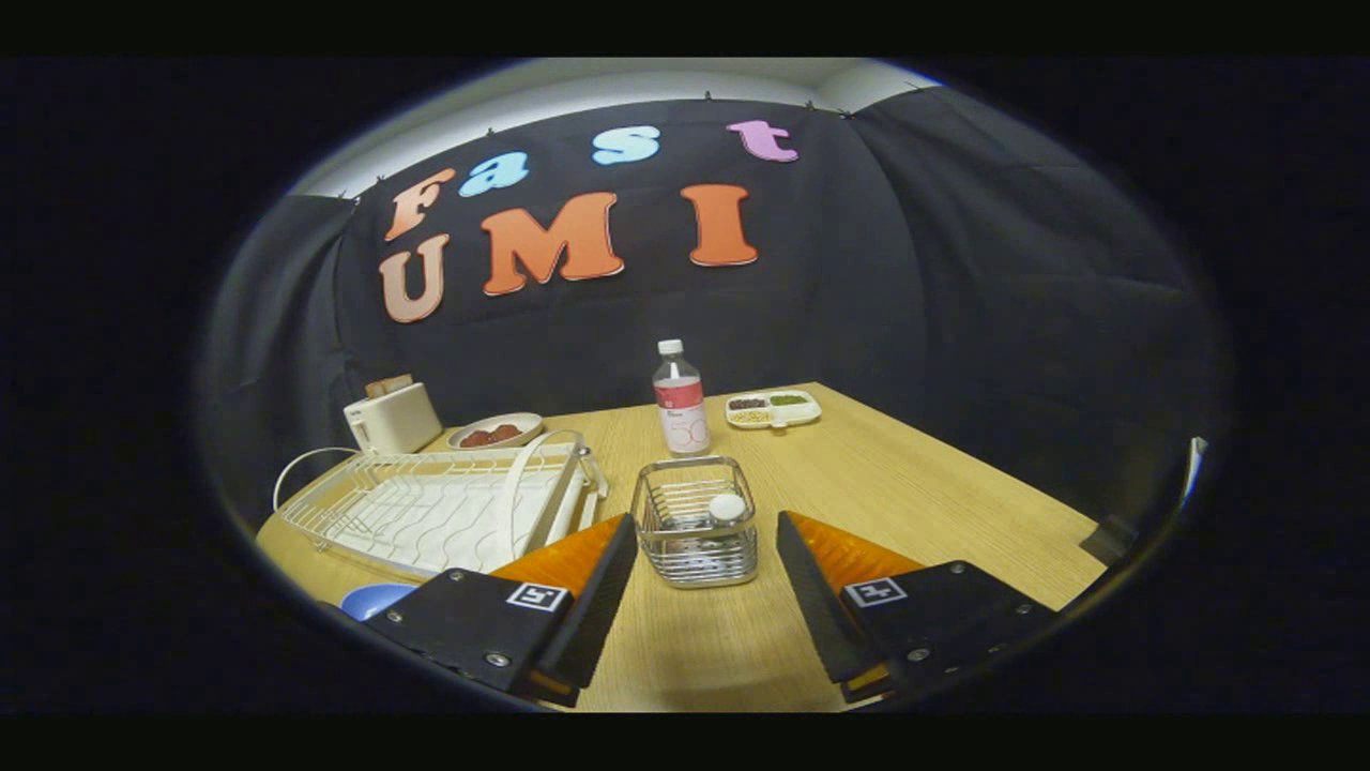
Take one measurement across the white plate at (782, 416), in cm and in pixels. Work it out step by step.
Physical size ≈ 16.0 cm
Edge pixels: (725, 414), (818, 405)
Size in pixels = √((818 - 725)² + (414 - 405)²) = 93 px
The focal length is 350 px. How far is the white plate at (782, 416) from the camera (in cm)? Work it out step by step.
Distance from the camera = focal length × physical size / size in pixels = 350 × 16.0 / 93 = 60.2 cm
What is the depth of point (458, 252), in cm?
65.6
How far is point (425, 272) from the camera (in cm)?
65.6
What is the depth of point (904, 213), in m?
0.694
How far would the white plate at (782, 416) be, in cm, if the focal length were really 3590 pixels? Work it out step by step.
Distance from the camera = focal length × physical size / size in pixels = 3590 × 16.0 / 93 = 617.6 cm
